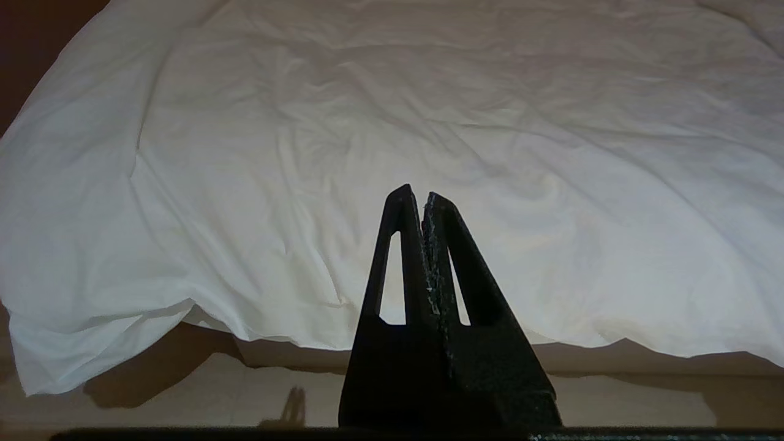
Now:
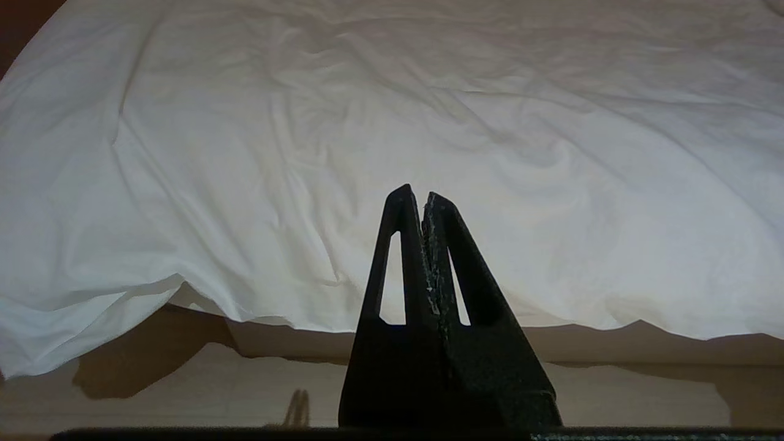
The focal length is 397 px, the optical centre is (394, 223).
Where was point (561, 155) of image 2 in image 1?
[550, 188]
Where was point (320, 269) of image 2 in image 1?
[324, 293]
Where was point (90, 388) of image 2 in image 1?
[100, 398]
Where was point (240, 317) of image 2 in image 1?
[248, 336]
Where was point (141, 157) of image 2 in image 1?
[156, 189]
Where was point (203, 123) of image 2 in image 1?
[213, 156]
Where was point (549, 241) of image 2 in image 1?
[539, 267]
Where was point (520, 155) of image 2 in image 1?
[512, 188]
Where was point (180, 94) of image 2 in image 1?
[192, 128]
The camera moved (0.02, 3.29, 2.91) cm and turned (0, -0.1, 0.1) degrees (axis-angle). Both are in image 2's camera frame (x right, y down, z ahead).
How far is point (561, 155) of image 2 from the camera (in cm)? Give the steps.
Same point in image 1: (550, 188)
Lens distortion: small
Corrected for the turn = (550, 188) rotated by (0, 0.1, -0.1) degrees = (551, 188)
Shift in y = 188 - 155 = 33 px
Pixels from centre = 188 - 223 = -35 px
Depth = (focal length · move down - pixels from centre · move ahead) / shift = (397 · 3.29 - (-35) · 2.91) / 33 = (1306.13 - (-101.85)) / 33 = 1407.98 / 33 = 42.7 cm
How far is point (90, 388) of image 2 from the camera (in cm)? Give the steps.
Same point in image 1: (100, 398)
Lens distortion: small
Corrected for the turn = (100, 398) rotated by (0, 0.1, -0.1) degrees = (101, 398)
Shift in x = 101 - 90 = 11 px
Pixels from centre = 101 - 394 = -293 px
Depth = (focal length · move right - pixels from centre · move ahead) / shift = (397 · 0.02 - (-293) · 2.91) / 11 = (7.94 - (-852.63)) / 11 = 860.57 / 11 = 78.2 cm
